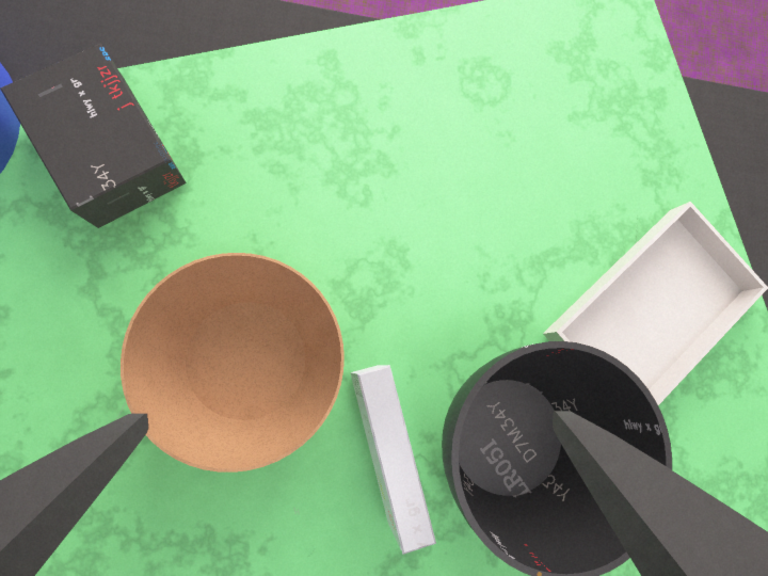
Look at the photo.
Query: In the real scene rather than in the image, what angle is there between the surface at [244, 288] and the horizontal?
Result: about 58 deg
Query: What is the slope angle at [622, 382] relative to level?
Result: about 87 deg
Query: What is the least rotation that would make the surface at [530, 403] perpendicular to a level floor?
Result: about 90 deg
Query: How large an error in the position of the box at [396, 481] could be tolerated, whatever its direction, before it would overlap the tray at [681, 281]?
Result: about 9 cm
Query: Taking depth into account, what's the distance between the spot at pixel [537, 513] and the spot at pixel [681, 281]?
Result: about 15 cm
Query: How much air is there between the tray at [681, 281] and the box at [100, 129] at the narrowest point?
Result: about 20 cm
